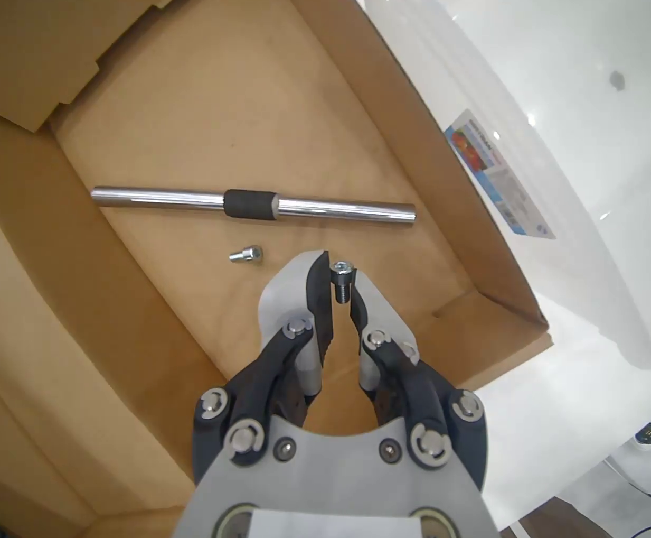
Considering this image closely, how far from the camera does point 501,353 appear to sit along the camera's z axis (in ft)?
0.378

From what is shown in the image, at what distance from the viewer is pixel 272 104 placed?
0.160 metres

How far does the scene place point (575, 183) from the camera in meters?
0.159

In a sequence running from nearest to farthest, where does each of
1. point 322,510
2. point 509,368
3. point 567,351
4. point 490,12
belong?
1. point 322,510
2. point 509,368
3. point 490,12
4. point 567,351

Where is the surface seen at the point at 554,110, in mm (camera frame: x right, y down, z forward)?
(148, -103, 152)

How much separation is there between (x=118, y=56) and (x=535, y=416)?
42.1 cm

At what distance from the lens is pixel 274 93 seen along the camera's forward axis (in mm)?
161

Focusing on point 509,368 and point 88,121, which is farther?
point 88,121

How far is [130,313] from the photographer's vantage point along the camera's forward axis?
0.545ft

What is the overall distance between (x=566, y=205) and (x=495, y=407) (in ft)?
0.537

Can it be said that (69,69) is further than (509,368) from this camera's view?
Yes

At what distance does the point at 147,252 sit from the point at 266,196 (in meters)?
0.107

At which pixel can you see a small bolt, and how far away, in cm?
(342,280), 12.8 cm

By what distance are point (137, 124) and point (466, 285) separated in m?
0.254

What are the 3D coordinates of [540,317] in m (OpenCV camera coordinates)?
(0.100, 0.022, 0.112)

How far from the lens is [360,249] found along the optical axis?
17.4cm

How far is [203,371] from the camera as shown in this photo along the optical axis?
7.48 inches

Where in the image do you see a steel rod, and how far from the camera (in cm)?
[249, 204], 16.1 cm

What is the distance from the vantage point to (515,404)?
197mm

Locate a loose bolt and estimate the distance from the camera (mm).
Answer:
(245, 254), 171 mm

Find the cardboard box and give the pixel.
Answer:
(165,126)
